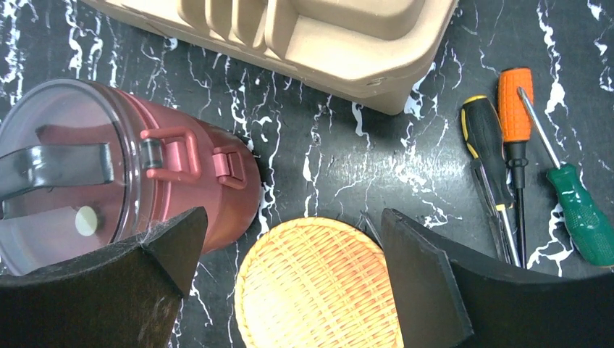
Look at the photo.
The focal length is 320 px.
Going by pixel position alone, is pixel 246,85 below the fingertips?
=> no
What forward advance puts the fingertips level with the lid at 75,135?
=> 65 mm
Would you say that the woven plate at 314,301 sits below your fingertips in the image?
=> yes
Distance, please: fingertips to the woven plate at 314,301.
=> 209 mm
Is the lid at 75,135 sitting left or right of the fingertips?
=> left
